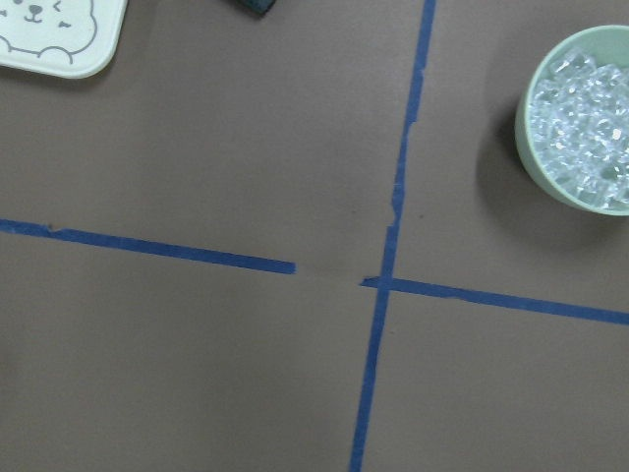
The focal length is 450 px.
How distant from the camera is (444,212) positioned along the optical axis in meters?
0.365

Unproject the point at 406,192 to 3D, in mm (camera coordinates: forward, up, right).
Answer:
(365, 34, 73)

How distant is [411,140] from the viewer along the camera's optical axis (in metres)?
0.367

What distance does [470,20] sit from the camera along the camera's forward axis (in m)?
0.374

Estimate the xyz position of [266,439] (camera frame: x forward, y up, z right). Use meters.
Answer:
(0.351, -0.158, -0.038)

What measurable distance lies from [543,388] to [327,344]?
0.175 meters

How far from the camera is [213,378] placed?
352 mm

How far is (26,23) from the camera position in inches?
14.13

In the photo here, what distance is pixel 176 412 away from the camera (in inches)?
13.76

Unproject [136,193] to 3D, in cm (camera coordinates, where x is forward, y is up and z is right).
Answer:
(35.7, 3.2, -14.1)

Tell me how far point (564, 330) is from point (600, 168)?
0.130m

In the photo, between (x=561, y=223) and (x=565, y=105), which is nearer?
(x=565, y=105)

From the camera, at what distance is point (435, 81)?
37.0cm

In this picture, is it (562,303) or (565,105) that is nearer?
(565,105)

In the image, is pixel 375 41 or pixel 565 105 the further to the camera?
pixel 375 41

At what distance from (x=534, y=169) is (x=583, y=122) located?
0.061m

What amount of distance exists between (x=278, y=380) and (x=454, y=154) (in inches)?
8.95

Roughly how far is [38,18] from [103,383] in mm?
292

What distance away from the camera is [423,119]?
0.368 metres

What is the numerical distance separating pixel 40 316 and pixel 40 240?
0.058m

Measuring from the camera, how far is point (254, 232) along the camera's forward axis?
0.359m
